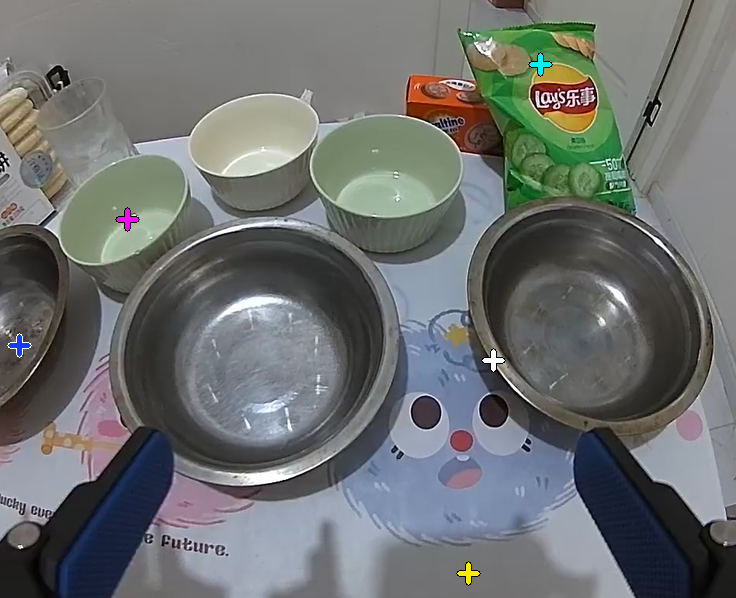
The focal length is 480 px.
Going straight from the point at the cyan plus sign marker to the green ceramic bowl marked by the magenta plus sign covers 37.6 cm.
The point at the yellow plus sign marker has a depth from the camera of 24.6 cm.
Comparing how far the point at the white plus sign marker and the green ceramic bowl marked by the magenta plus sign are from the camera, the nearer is the point at the white plus sign marker.
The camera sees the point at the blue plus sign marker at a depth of 32.9 cm.
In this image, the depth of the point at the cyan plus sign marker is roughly 33.0 cm.
